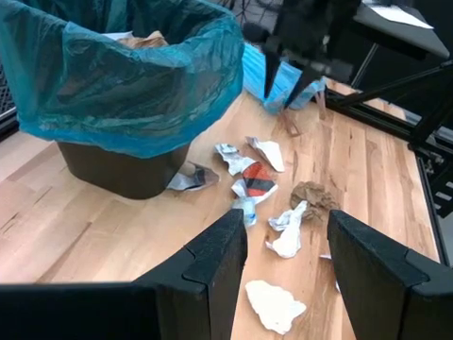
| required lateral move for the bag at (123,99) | Left. |
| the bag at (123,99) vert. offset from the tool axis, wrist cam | 23 mm up. |
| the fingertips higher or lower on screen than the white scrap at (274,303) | Higher. |
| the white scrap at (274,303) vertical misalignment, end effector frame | 228 mm down. |
